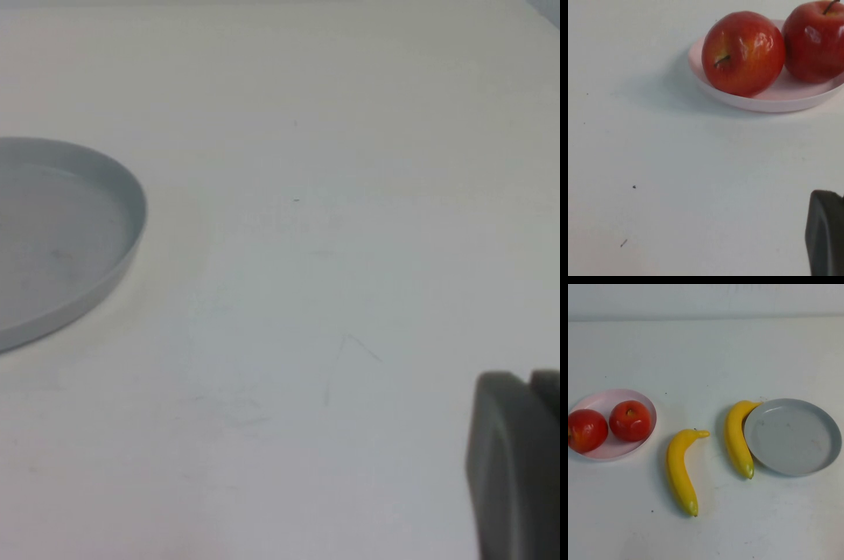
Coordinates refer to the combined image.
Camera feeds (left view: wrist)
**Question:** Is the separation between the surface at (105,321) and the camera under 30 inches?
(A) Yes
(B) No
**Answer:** (A) Yes

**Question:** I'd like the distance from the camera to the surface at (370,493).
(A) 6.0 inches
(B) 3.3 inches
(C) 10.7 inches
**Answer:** (C) 10.7 inches

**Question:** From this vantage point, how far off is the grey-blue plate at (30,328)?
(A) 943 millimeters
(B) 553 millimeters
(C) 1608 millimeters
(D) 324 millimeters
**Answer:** (D) 324 millimeters

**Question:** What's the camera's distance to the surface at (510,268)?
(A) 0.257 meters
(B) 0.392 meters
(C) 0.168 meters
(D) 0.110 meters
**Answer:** (B) 0.392 meters

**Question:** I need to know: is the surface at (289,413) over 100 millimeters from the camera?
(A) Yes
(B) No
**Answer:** (A) Yes

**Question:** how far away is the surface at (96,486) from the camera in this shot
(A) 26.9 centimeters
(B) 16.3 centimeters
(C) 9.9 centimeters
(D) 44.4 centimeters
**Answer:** (A) 26.9 centimeters

